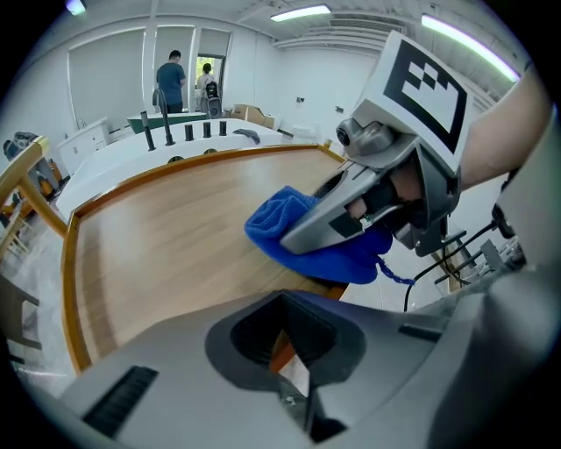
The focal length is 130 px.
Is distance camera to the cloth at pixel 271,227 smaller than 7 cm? no
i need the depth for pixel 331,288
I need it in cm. 13.3
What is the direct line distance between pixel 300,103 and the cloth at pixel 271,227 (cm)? 405.6
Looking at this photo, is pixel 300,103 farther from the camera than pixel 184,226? yes
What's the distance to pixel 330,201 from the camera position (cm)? 10.2
